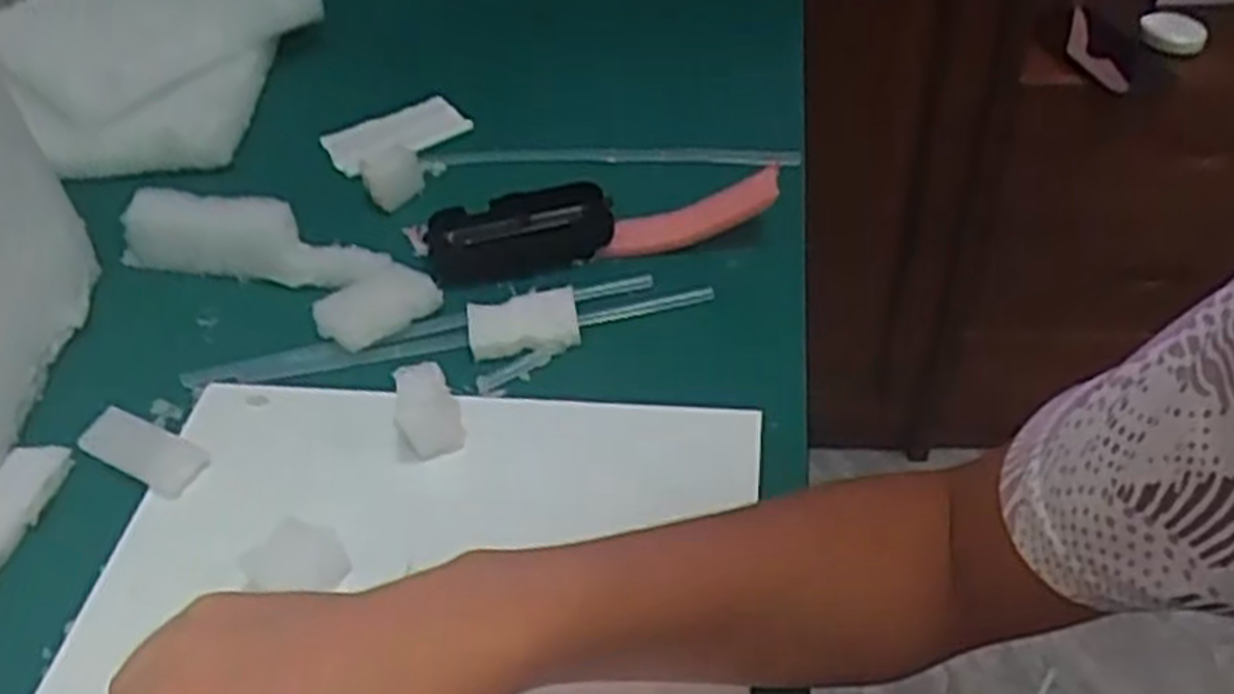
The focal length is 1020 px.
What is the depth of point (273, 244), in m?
0.611
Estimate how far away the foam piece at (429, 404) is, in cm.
50.8
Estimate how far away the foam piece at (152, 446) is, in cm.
52.7
